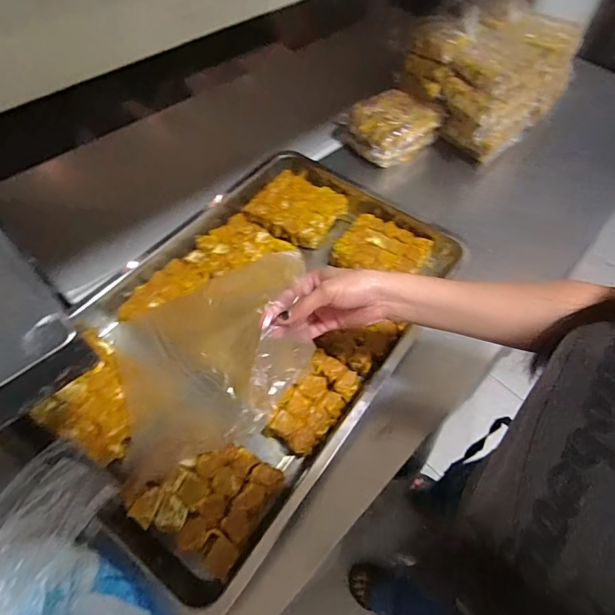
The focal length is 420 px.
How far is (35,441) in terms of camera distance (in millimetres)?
506

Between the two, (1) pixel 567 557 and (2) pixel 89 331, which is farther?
(2) pixel 89 331

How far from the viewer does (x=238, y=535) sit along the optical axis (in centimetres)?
44.7

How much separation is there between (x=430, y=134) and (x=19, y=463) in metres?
0.796

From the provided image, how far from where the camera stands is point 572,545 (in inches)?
7.25

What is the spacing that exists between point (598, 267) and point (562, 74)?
46.93 inches

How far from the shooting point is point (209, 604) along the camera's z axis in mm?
411

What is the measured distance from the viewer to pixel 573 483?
199 millimetres

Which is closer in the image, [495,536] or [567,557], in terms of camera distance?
[567,557]

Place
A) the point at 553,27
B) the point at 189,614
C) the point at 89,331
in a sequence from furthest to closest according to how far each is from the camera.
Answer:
the point at 553,27 → the point at 89,331 → the point at 189,614

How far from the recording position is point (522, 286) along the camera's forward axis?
0.396 m

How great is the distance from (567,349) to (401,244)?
40.1 centimetres

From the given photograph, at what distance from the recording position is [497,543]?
20.6 cm

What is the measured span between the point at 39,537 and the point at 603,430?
0.490 metres

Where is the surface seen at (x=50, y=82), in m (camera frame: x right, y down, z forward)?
(-0.275, -0.246, 0.481)

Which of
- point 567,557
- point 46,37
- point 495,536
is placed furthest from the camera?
point 46,37

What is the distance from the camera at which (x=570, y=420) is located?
0.729 feet

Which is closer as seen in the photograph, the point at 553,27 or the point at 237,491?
the point at 237,491

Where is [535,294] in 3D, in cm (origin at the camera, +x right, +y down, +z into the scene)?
(22.5, -1.3, 38.9)

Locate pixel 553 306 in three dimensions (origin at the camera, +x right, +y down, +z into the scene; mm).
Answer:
(239, -1, 381)

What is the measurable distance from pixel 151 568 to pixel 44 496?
0.127 metres

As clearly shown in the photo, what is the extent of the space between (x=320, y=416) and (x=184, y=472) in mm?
161

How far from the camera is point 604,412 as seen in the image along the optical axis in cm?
20.9
